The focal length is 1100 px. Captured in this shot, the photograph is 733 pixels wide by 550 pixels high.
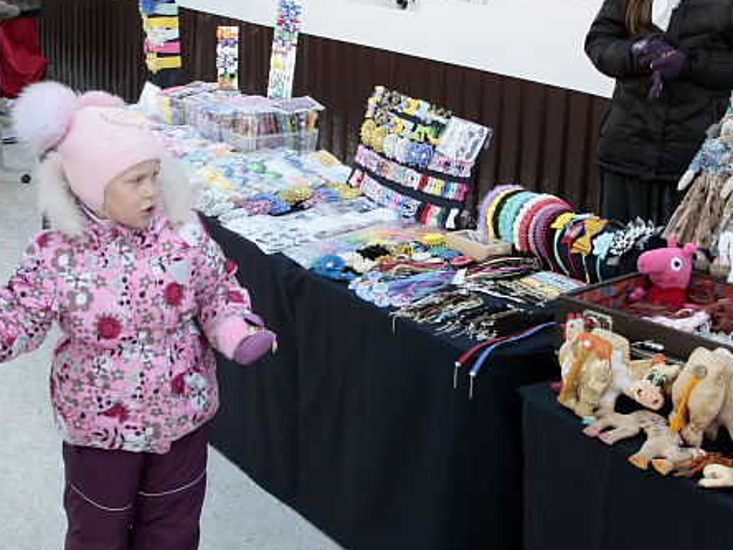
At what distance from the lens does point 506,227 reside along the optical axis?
3.16m

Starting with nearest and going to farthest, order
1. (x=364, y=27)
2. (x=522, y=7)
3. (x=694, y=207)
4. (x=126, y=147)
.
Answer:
(x=126, y=147) < (x=694, y=207) < (x=522, y=7) < (x=364, y=27)

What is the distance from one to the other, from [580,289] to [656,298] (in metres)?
0.19

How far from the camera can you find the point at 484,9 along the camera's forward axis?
5.05 meters

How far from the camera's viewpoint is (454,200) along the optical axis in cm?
341

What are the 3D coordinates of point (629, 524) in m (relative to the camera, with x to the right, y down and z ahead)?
(0.50, 0.47, 2.13)

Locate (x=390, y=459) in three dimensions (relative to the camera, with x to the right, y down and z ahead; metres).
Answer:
(0.06, 0.47, 2.83)

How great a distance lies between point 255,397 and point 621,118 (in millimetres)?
1551

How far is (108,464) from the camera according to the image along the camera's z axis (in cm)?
247

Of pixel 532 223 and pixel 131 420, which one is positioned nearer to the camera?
pixel 131 420

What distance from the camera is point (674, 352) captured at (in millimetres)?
2253

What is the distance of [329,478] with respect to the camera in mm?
3144

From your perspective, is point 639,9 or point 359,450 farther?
point 639,9

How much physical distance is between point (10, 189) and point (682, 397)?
5.82m

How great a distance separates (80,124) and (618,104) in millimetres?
2085

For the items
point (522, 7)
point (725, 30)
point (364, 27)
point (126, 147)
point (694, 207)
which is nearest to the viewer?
point (126, 147)

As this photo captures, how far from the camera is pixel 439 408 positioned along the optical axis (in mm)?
2619

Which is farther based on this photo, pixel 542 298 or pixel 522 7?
pixel 522 7

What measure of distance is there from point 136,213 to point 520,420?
3.21ft

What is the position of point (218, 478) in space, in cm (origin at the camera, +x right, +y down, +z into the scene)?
(-47, 65, 354)

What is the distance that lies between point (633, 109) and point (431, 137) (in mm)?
740

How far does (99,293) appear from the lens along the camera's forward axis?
2.34 metres

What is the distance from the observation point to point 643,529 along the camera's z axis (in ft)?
6.90
